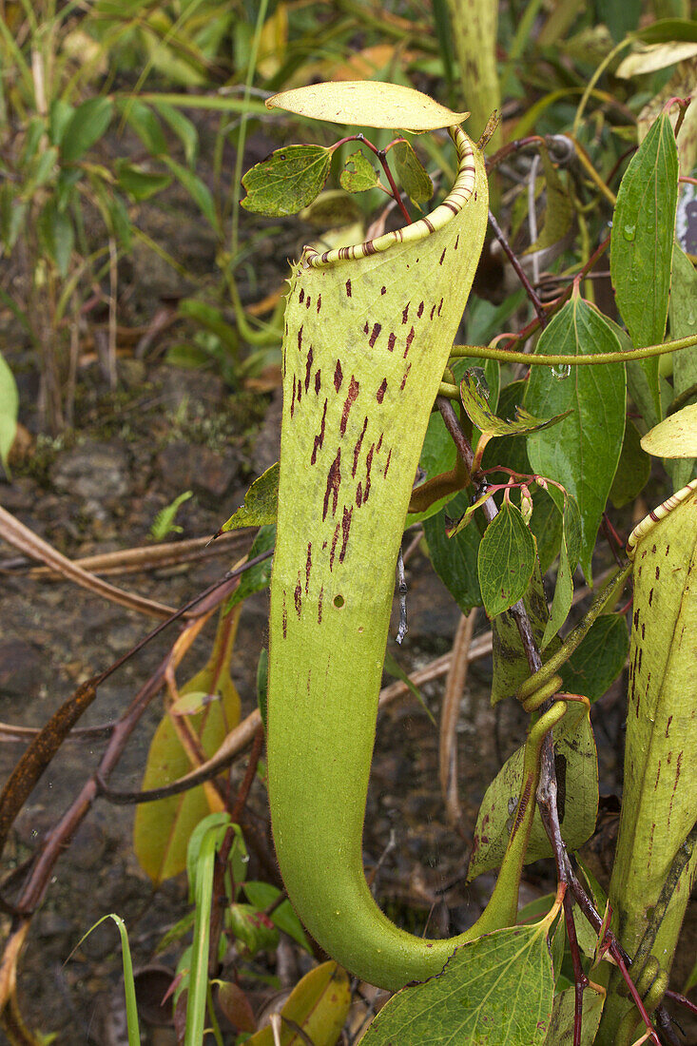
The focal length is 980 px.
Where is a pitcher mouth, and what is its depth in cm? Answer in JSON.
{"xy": [417, 226], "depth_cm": 19.7}
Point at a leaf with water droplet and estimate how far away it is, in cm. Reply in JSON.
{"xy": [646, 241], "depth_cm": 25.9}
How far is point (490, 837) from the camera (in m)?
0.25
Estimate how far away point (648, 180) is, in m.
0.26
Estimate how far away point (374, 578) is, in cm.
21.0
